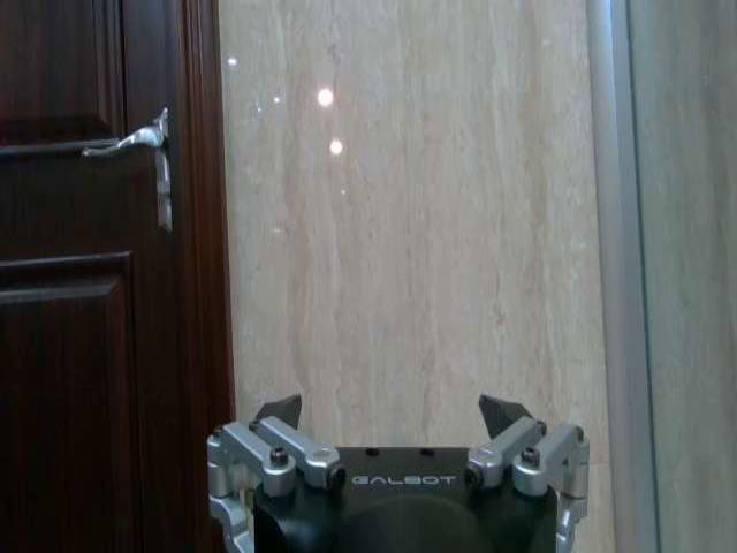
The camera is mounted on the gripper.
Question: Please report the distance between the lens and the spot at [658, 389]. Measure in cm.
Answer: Approx. 49.1cm.

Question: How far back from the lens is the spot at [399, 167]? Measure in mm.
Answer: Approx. 516mm.

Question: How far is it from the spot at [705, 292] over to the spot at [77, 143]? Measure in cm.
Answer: Approx. 97.6cm.

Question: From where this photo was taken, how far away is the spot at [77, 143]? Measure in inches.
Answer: Approx. 23.4in.

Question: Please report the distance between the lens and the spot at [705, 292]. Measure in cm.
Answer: Approx. 53.0cm.

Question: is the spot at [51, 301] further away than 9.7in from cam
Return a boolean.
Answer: True

